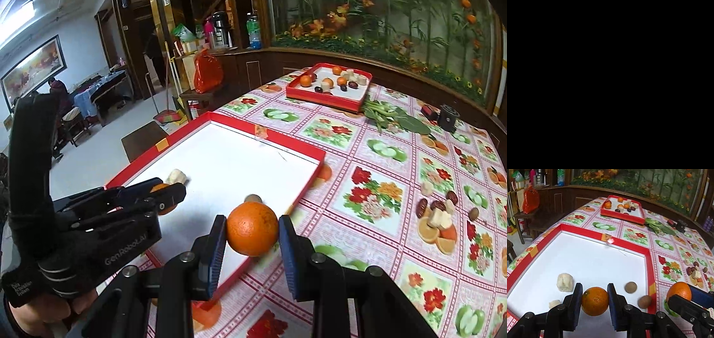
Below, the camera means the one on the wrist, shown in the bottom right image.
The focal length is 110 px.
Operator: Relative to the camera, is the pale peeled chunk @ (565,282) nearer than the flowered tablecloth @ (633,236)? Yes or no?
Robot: Yes
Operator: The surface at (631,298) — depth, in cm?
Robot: 17.0 centimetres
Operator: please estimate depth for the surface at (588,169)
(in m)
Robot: 0.928 metres
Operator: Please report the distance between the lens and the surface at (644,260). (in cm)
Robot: 25.1 centimetres
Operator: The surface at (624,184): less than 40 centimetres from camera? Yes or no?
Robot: No
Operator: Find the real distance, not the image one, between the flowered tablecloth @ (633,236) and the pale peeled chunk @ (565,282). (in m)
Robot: 0.253 metres
